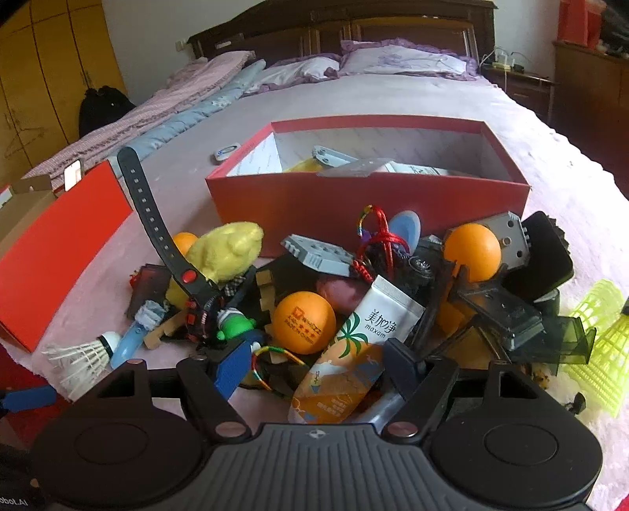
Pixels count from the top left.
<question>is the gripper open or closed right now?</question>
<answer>it looks open, with a gap between its two jaws.</answer>
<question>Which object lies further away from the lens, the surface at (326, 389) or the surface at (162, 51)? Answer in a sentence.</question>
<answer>The surface at (162, 51) lies farther out.</answer>
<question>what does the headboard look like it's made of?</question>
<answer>it looks like dark brown wood.</answer>
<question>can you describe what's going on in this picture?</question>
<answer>a jumble of small things is heaped on a bed with a pale pink cover, including orange balls, a black watch strap, shuttlecocks and a white and orange tube with a palm tree on it. an open red box with a white inside sits behind the pile, with a wooden headboard and pillows further back. the dark gripper is at the bottom of the view.</answer>
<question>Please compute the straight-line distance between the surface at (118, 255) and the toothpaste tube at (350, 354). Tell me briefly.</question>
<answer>About 37.9 cm apart.</answer>
